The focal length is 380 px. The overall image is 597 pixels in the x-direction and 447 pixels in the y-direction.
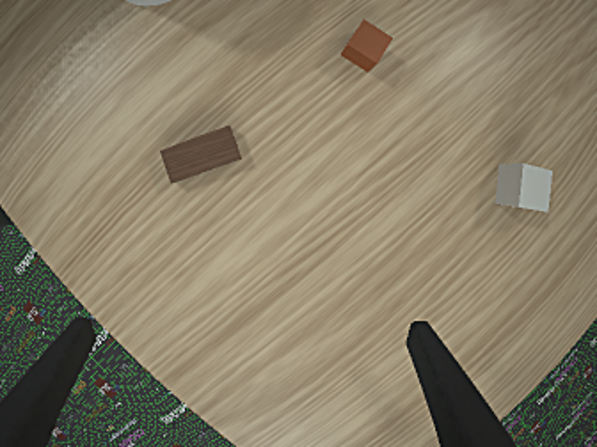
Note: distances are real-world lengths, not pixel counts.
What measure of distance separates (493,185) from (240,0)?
25.3cm

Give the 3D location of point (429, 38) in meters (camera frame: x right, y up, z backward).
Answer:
(0.108, 0.152, -0.273)

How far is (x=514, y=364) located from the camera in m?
0.320

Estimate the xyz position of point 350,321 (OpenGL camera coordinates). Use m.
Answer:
(0.043, -0.079, -0.295)

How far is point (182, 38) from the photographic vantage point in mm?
254

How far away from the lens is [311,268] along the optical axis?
0.286 metres

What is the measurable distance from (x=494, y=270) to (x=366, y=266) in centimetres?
12.2

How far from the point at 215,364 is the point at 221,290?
65mm

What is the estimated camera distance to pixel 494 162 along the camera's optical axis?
292 millimetres

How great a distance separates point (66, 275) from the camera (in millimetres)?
266

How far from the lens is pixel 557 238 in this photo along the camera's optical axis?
12.13 inches

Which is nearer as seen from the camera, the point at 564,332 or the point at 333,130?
the point at 333,130

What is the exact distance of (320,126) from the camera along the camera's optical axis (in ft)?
0.898

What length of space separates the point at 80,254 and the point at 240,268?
5.14 inches

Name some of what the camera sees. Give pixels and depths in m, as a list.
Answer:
- cube (366, 47): 0.245 m
- block (199, 155): 0.254 m

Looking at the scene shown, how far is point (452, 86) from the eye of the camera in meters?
0.280
